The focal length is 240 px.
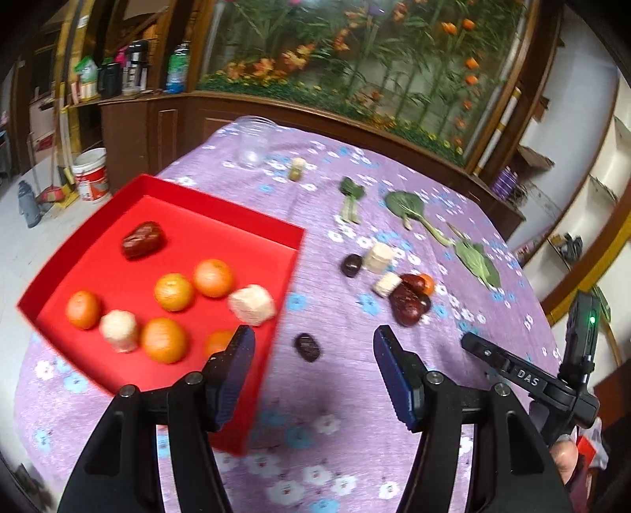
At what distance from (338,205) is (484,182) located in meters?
1.619

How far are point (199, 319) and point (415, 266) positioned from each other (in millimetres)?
302

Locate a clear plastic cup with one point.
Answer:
(254, 140)

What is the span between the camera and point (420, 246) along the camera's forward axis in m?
0.386

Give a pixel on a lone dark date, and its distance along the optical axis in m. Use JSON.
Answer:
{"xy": [308, 347], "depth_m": 0.198}

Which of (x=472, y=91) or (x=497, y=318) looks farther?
(x=472, y=91)

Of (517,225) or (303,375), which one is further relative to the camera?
(517,225)

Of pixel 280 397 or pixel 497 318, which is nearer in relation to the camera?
pixel 280 397

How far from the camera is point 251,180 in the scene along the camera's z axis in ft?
1.250

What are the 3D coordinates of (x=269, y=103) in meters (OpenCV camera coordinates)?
(-0.239, -0.858, 1.058)

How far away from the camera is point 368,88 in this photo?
1072mm

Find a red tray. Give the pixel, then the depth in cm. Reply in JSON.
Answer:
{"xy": [221, 207], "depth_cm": 26.8}

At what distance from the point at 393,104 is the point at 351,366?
4.752 ft

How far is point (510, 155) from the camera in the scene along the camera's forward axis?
1132 mm

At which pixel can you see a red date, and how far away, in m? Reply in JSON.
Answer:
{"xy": [142, 240], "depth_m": 0.194}

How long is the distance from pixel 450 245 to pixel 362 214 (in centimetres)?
20.2

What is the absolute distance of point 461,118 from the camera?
1121 mm

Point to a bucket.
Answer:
(91, 174)

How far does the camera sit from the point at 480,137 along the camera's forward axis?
114.4 centimetres

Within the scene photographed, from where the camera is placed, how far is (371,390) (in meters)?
0.197

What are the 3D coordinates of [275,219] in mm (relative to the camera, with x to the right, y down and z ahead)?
(-44, -53, 271)

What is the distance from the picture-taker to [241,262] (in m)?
0.253
